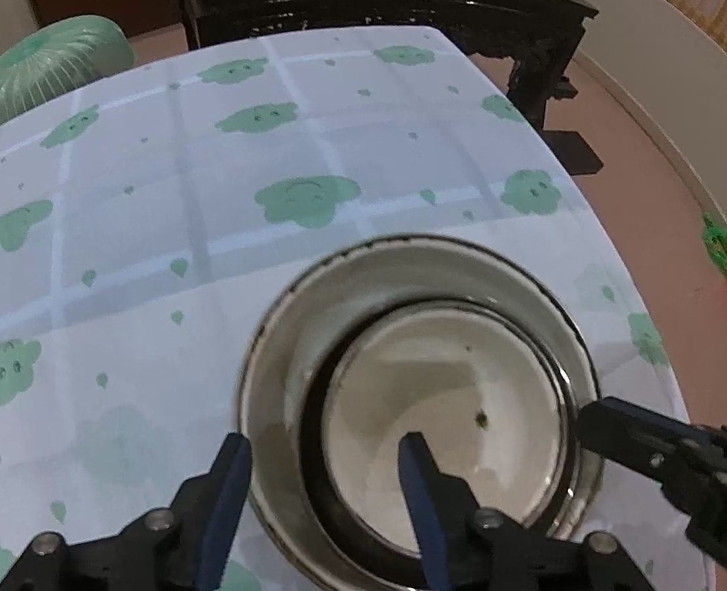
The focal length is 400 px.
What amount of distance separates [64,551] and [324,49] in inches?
17.07

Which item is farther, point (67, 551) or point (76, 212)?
point (76, 212)

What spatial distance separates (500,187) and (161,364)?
0.871 ft

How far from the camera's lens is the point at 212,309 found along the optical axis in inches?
8.45

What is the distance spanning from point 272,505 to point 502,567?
0.090m

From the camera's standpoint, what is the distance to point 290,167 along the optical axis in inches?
10.56

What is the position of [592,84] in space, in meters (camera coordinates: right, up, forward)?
(1.584, 1.475, 2.108)

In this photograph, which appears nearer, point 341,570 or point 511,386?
point 341,570

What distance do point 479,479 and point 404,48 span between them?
41.2 centimetres

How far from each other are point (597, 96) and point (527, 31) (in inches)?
72.54

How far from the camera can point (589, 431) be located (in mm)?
125

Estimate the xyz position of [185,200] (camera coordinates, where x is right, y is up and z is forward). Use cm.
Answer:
(-11.9, 6.7, 24.6)

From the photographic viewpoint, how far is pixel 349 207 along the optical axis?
0.848 feet

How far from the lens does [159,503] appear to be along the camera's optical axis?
0.534 feet

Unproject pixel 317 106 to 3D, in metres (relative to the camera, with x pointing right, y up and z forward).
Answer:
(-0.035, 0.159, 0.304)

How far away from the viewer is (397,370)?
0.174 m

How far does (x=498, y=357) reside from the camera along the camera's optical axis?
0.571 ft

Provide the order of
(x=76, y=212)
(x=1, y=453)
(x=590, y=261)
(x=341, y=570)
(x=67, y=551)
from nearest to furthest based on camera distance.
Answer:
(x=67, y=551) < (x=341, y=570) < (x=1, y=453) < (x=76, y=212) < (x=590, y=261)

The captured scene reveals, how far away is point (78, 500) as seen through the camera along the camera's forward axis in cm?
15.2

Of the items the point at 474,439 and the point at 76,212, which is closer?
the point at 474,439

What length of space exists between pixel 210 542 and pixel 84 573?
0.030 m

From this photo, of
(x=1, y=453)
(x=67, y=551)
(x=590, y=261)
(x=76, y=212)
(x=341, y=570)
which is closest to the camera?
(x=67, y=551)

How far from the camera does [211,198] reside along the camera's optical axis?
0.249m
